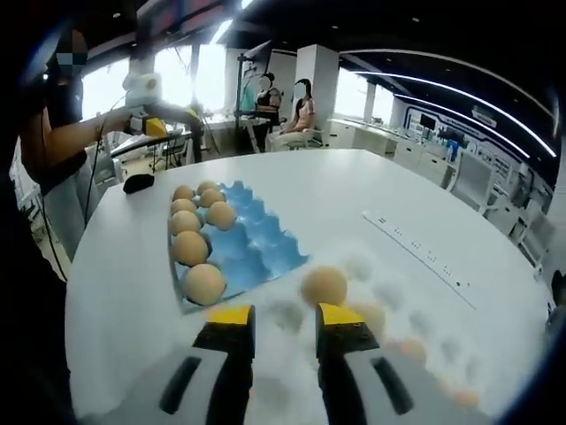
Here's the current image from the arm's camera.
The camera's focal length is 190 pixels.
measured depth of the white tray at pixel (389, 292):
0.16 m.
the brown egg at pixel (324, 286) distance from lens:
0.15 m.
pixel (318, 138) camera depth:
2.02 m.
